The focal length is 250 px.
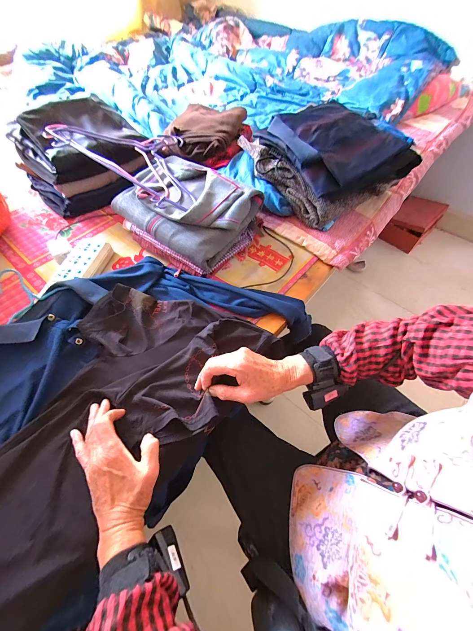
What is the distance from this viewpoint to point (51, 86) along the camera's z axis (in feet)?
3.445

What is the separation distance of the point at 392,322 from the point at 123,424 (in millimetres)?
450

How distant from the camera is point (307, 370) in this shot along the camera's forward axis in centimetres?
39.1

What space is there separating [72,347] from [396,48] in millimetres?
1811

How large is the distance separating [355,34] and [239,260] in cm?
148.7

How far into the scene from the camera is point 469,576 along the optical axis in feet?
0.561

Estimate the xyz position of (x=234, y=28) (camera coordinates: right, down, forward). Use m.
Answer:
(-0.012, -1.401, 1.245)

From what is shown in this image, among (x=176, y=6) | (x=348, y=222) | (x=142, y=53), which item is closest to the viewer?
(x=348, y=222)

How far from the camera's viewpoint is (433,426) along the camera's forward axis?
276 mm

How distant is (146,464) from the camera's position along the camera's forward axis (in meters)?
0.324

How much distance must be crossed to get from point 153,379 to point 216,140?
62.3 cm

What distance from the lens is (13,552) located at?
0.991ft

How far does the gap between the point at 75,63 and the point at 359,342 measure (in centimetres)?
167.5

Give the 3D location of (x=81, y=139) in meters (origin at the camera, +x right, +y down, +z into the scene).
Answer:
(-0.377, -0.426, 0.617)

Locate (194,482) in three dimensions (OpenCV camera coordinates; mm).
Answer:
(-159, 639, 976)

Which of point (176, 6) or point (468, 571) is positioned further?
point (176, 6)

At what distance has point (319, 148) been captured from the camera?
564 mm

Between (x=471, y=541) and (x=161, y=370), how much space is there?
1.296ft

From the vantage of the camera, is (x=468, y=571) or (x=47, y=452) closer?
(x=468, y=571)

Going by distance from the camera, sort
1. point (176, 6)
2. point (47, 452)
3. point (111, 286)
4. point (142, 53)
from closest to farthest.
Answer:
point (47, 452), point (111, 286), point (142, 53), point (176, 6)

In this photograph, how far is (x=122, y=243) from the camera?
0.635 meters

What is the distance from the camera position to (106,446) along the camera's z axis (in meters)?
0.330

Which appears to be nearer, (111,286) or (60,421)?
(60,421)
